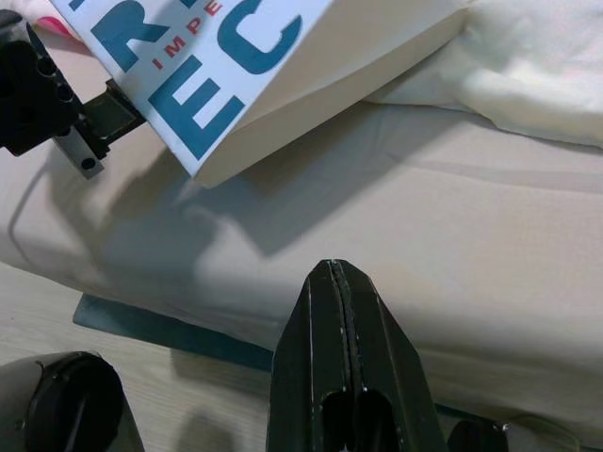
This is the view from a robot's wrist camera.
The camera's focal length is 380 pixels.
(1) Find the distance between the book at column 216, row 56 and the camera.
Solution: Maybe 13.5 centimeters.
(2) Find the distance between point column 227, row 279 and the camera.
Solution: Maybe 17.0 centimeters.
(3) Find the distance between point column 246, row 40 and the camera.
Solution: Maybe 13.0 centimeters.
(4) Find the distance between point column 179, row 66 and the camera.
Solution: Maybe 14.3 centimeters.
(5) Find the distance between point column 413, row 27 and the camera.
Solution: Maybe 13.9 centimeters.
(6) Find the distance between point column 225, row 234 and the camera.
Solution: Maybe 17.1 centimeters.
